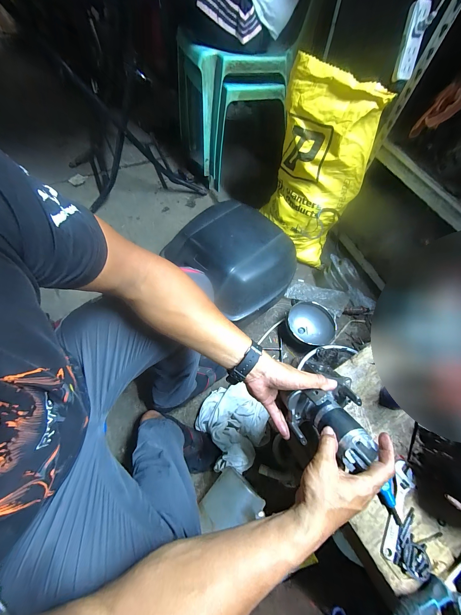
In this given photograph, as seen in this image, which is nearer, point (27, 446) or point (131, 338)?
point (27, 446)

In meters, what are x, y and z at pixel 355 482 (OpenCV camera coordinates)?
(0.162, 0.227, 0.302)

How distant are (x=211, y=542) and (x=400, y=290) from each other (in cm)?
94.8

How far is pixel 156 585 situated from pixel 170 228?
1103 millimetres

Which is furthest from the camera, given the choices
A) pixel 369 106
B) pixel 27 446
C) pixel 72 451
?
pixel 369 106

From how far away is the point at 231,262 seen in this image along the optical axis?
0.65 m

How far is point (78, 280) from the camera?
255mm

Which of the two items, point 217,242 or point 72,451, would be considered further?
point 217,242

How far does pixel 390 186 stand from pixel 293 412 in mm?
819

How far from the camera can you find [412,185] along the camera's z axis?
0.72 metres

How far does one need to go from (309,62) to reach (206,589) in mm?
1059

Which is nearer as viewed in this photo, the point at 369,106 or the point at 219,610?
the point at 219,610

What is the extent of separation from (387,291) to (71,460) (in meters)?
1.05

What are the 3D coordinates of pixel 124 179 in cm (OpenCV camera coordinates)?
(-57.4, -69.1, 126.3)

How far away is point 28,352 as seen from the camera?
21.7 cm

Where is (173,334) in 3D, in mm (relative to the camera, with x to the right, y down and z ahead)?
(-90, 43, 366)

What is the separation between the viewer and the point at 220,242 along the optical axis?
675mm

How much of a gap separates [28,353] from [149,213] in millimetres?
1083

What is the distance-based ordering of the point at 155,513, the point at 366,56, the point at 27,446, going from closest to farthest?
1. the point at 27,446
2. the point at 155,513
3. the point at 366,56

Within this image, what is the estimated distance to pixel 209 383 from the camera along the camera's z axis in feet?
2.52

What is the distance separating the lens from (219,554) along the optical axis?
0.27 m

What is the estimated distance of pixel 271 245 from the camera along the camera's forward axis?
68.6 centimetres

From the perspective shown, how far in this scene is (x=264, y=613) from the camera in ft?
1.70
